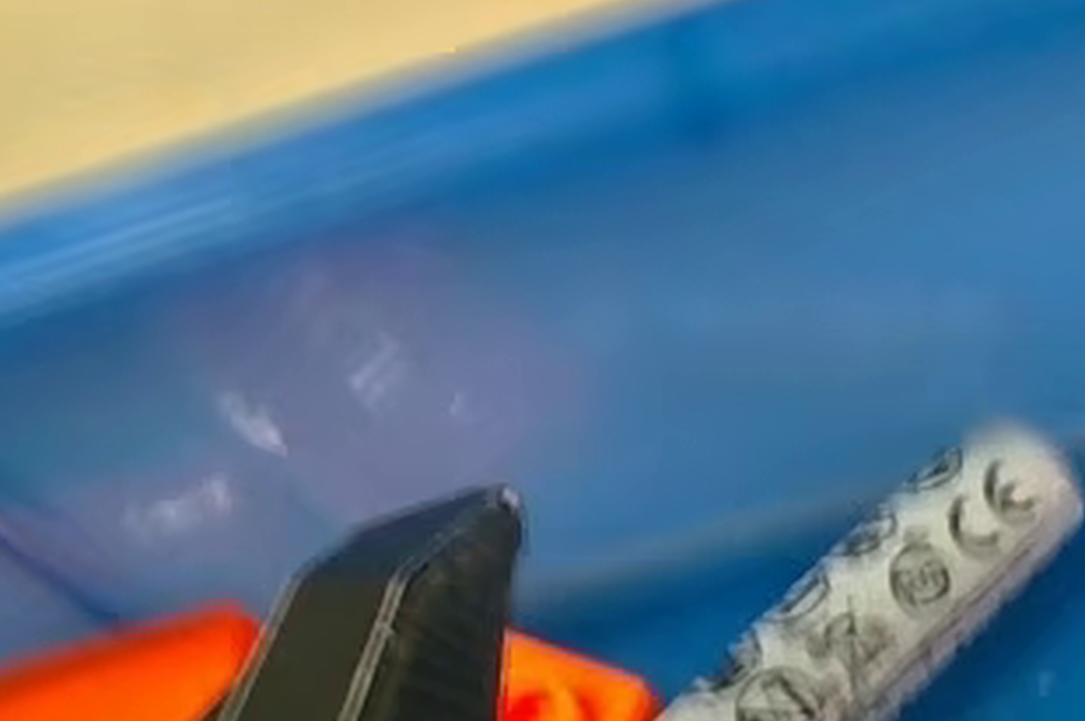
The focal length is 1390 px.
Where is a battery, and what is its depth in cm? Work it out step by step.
Position in the image: (813, 680)
Endpoints: (805, 575), (916, 691)
Size in pixels = √((916 − 805)² + (691 − 575)²) = 161 px
Actual size ≈ 1.6 cm
Distance from the camera = focal length × actual size ÷ size in pixels = 1390 × 1.6 ÷ 161 = 13.8 cm
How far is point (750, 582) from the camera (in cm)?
15.0
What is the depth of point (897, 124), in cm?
10.7
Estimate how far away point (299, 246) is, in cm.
10.8
